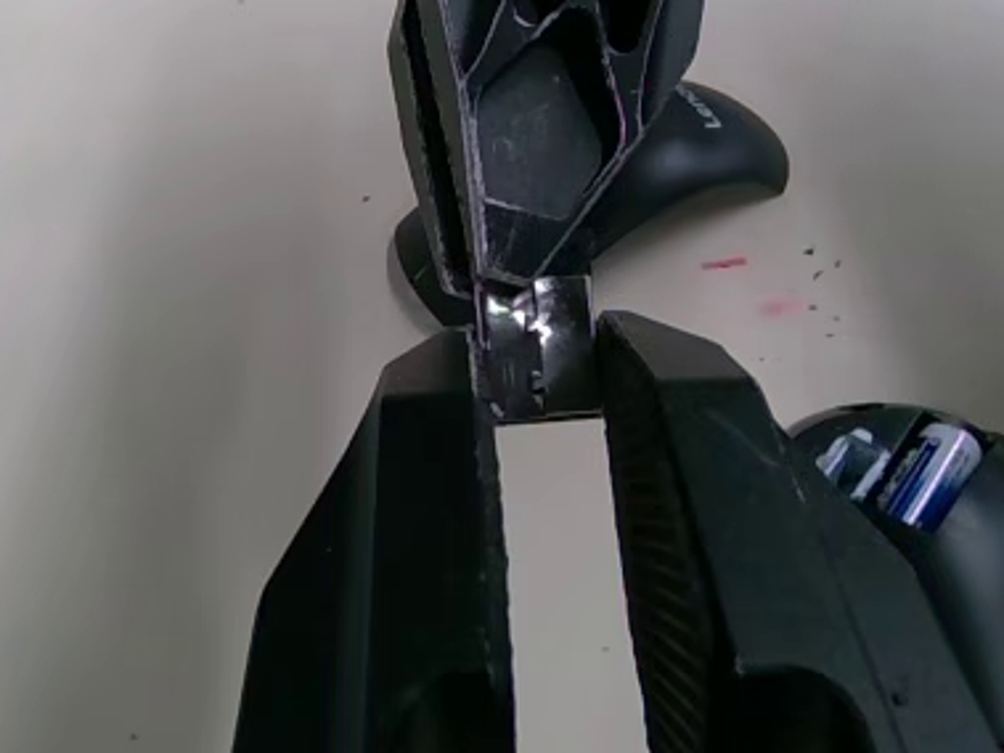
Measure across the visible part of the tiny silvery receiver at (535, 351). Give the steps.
Physical size ≈ 1.3 cm
Endpoints: (532, 282), (539, 420)
Apparent size = √((539 − 532)² + (420 − 282)²) = 138 px
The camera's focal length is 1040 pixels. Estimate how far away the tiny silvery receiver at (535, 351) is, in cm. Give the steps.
Depth = focal length × physical size ÷ apparent size = 1040 × 1.3 ÷ 138 = 9.8 cm
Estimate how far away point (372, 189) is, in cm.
32.3
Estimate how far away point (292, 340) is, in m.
0.290
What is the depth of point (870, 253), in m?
0.266
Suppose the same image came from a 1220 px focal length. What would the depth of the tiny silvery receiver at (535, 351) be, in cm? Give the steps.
Depth = focal length × physical size ÷ apparent size = 1220 × 1.3 ÷ 138 = 11.5 cm
